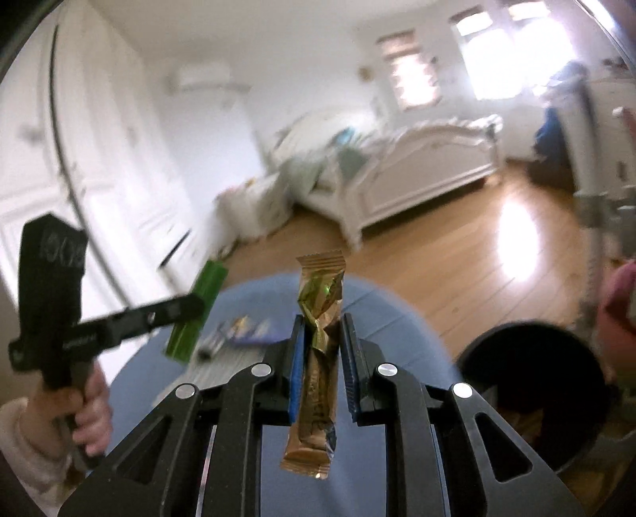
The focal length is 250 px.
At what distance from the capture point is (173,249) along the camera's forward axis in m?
1.404

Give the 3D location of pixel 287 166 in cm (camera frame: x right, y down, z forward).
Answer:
(-41.6, -131.5, 306.2)

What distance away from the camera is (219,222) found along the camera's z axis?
8.649 ft

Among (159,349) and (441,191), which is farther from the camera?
(441,191)

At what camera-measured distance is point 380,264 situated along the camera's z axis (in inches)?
58.54

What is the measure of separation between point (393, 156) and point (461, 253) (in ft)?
2.601

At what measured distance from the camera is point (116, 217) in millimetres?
804

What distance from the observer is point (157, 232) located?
48.07 inches

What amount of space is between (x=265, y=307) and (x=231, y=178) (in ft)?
9.179

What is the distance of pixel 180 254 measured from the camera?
1.315 meters

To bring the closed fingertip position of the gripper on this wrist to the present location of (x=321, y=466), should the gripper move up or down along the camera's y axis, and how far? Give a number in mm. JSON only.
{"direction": "down", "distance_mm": 47}

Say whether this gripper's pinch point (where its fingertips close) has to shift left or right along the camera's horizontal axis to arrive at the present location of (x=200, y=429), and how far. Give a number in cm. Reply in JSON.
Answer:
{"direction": "left", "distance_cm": 4.3}

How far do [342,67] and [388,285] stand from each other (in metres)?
3.568

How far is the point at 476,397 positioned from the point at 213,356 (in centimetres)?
36.2

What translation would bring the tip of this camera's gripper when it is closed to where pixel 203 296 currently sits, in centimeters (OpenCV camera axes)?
(-8.6, -1.4, 3.8)

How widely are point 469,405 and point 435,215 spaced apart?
2.036 metres

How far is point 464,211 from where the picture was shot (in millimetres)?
1733

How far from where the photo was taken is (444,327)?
35.70 inches

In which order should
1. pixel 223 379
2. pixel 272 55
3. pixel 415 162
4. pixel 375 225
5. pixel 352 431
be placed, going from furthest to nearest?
pixel 272 55 → pixel 375 225 → pixel 415 162 → pixel 223 379 → pixel 352 431

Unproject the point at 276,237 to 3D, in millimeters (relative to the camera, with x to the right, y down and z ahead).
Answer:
(-453, -304, 2617)

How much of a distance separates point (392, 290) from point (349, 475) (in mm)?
1156

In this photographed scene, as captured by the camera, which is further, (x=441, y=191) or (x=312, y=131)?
(x=312, y=131)

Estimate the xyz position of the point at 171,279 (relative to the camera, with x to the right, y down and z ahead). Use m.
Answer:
(-0.803, 0.075, 1.174)

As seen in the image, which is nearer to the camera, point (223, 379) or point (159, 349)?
point (223, 379)

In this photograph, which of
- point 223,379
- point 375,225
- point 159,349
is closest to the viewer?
point 223,379

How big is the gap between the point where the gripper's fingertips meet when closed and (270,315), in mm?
274

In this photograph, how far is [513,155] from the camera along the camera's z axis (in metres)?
2.325
